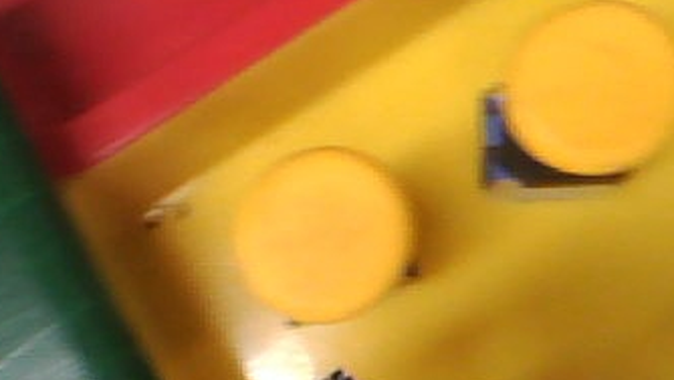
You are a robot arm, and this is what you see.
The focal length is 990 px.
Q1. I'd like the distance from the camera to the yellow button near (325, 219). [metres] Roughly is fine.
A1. ~0.20 m

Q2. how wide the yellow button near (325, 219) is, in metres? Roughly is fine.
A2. ~0.04 m

